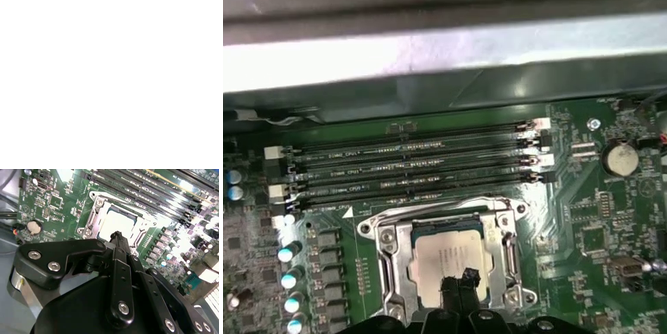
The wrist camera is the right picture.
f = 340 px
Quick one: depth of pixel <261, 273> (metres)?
0.197 metres.

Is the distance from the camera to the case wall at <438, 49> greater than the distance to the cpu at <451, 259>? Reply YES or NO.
NO.

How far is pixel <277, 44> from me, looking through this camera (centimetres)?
5.2 centimetres.

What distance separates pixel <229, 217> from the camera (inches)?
7.6 inches.

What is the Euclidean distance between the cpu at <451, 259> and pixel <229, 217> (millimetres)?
131 millimetres.

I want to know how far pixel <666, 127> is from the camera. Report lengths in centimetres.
23.7 centimetres.

